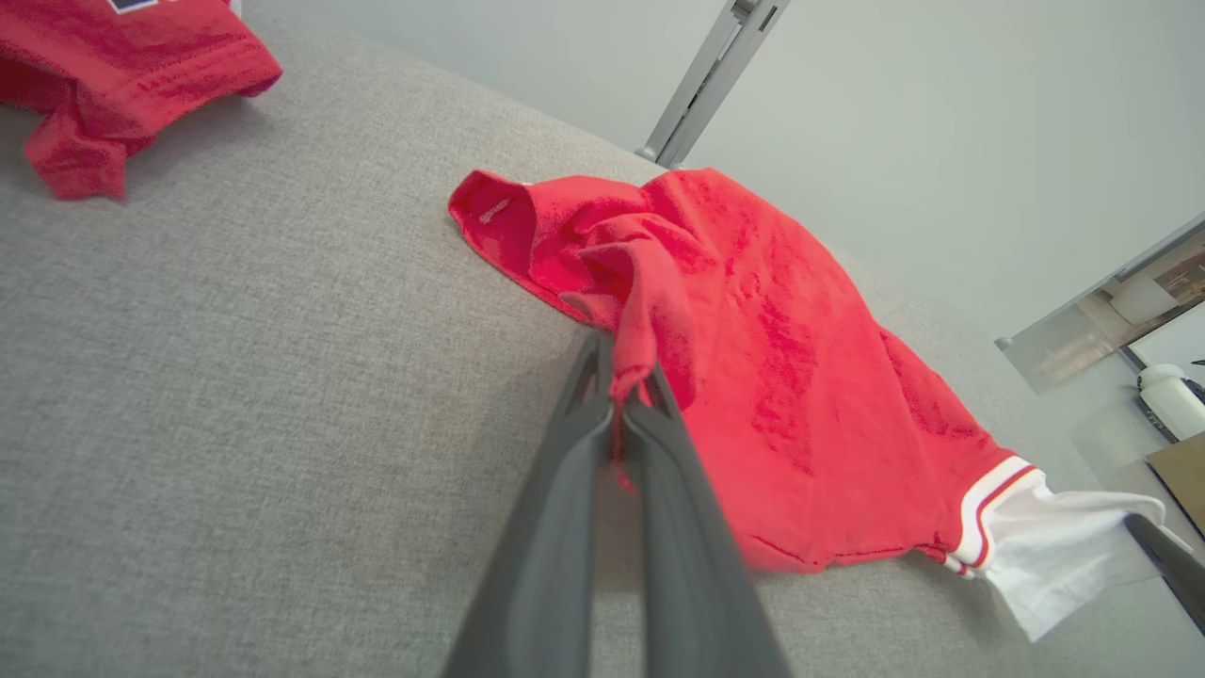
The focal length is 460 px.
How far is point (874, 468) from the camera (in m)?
0.243
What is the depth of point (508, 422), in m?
0.187
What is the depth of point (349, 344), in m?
0.177
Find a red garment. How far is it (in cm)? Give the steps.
Pixel: (855, 464)
Opposite edges: (570, 177), (929, 555)
Size in pixels = sqrt((929 - 570)^2 + (555 - 177)^2) = 521 px
Physical size ≈ 28.1 cm
Depth = focal length * physical size / size in pixels = 460 * 28.1 / 521 = 24.8 cm
